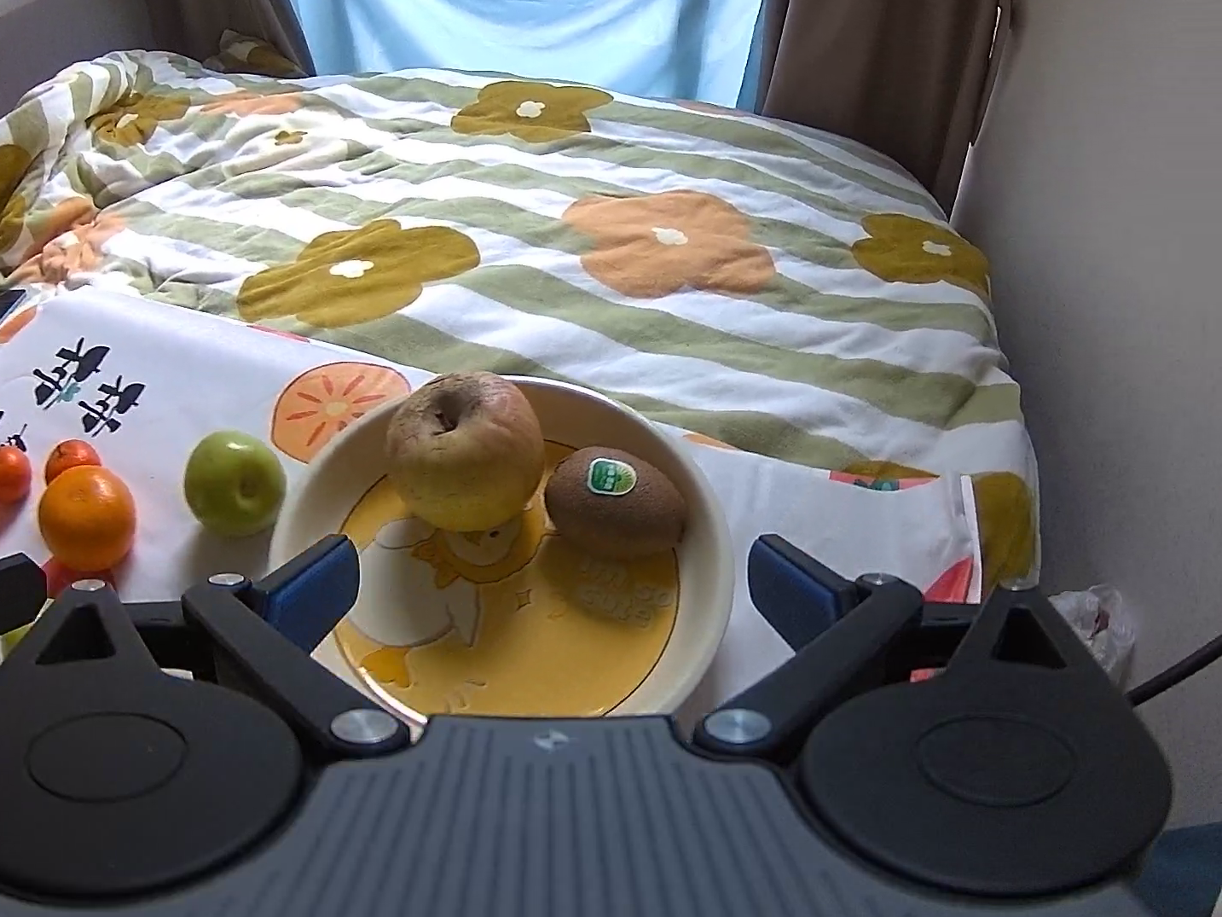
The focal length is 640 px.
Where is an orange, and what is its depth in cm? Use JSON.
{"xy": [87, 515], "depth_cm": 25.3}
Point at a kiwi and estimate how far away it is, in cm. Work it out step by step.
Location: (608, 500)
Edge pixels: (552, 474), (681, 539)
Span in the image = √((681 - 552)² + (539 - 474)²) = 144 px
True span ≈ 6.5 cm
Depth = focal length · true span / span in the image = 640 · 6.5 / 144 = 28.9 cm
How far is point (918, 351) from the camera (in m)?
0.652
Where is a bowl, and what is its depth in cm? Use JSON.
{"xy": [518, 623], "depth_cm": 26.8}
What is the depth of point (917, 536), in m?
0.290
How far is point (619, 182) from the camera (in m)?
0.927
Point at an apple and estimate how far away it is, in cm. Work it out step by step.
Location: (466, 446)
Edge pixels: (458, 374), (471, 530)
Span in the image = √((471 - 458)² + (530 - 374)²) = 157 px
True span ≈ 7.0 cm
Depth = focal length · true span / span in the image = 640 · 7.0 / 157 = 28.5 cm
